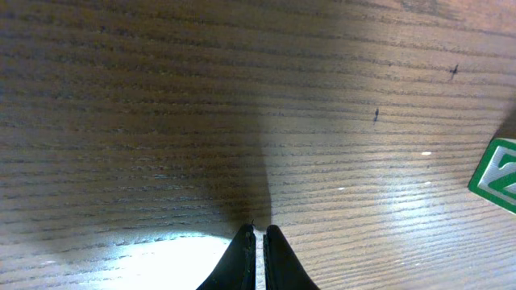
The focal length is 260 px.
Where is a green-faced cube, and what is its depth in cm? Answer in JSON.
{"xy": [496, 172], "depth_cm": 12.6}
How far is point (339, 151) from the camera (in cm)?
9.9
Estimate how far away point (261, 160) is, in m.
0.089
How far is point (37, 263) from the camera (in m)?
0.076
